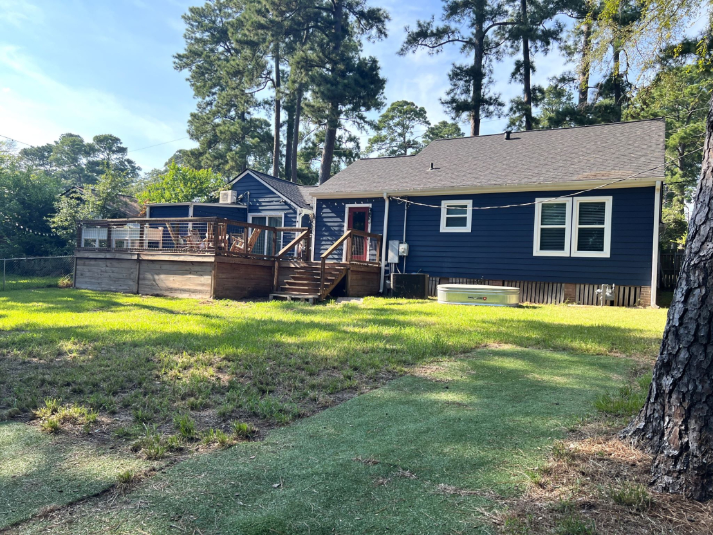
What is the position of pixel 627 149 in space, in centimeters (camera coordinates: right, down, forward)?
(734, -319, 1251)

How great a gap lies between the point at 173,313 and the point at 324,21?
74.5 ft

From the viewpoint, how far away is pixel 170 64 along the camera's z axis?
33.9m

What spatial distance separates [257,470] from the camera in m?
2.51

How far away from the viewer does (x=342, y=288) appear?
507 inches

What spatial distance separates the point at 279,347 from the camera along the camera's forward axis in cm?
550

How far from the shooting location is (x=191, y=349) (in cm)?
534

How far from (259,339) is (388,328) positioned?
2087mm

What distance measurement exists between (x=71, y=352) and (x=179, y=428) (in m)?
2.93

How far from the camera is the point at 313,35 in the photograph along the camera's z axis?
88.7 ft

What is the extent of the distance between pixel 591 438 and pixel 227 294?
1027cm

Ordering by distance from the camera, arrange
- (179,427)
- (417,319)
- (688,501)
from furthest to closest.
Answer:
(417,319) → (179,427) → (688,501)

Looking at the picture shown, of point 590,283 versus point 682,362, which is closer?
point 682,362

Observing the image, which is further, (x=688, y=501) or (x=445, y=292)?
(x=445, y=292)

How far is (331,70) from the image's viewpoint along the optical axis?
25.0 metres

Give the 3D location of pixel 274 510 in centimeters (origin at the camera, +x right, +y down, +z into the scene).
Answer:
(-37, 109, 207)

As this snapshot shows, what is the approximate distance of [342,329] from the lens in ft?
22.6

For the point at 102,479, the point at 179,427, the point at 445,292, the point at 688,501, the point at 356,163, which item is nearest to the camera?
the point at 688,501

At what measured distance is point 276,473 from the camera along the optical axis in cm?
246

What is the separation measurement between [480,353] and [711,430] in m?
3.41

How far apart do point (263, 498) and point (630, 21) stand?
13.7 meters

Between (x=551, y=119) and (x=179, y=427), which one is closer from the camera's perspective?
(x=179, y=427)

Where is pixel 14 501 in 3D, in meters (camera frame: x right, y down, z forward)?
(-1.62, 1.11, 2.19)
